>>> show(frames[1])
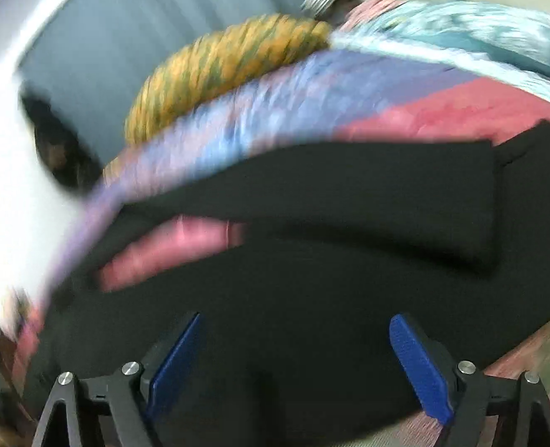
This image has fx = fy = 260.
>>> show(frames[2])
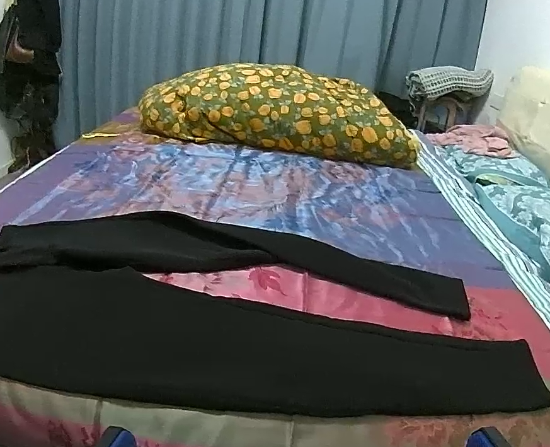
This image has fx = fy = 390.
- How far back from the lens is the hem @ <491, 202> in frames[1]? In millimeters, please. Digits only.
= 118
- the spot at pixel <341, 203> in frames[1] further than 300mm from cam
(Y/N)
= N
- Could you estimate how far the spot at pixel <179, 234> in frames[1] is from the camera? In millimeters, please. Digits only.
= 284
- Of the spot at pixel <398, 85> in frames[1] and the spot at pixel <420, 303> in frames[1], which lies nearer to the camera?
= spot at pixel <420, 303> in frames[1]
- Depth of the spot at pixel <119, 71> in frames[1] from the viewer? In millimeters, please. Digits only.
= 1793
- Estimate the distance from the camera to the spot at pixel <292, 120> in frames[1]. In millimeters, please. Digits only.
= 399
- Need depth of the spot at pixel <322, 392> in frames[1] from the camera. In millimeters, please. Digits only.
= 104
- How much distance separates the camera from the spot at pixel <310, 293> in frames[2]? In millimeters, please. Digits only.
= 564
